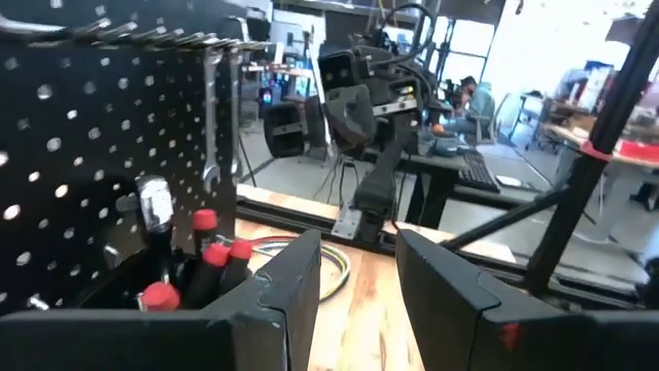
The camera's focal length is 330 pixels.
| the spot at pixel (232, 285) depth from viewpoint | 211 millimeters |
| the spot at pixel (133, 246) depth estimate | 242 millimeters |
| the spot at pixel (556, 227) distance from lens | 639 millimeters |
